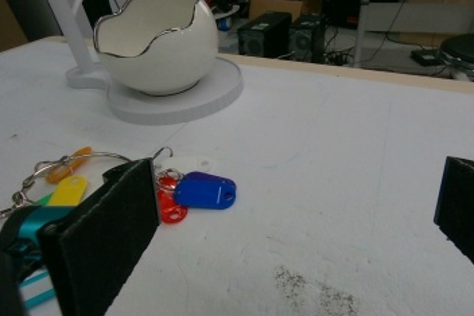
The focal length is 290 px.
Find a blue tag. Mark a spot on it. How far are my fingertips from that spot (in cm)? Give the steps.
Where the fingertips would meet: at (288, 174), depth ≈ 11.2 cm
Blue tag: at (205, 191), depth ≈ 21.9 cm
Forward = object depth - fingertip depth = 21.9 - 11.2 = 10.7 cm
Right of the fingertips ≈ -5.3 cm
Down from the fingertips ≈ 1.9 cm
Straight-line distance = √(forward² + right² + down²) = √(10.7² + (-5.3)² + 1.9²) = 12.1 cm
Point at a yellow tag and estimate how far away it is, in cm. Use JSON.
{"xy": [69, 191], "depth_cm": 22.9}
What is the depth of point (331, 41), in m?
2.332
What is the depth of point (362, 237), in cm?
19.6
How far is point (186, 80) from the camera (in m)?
0.320
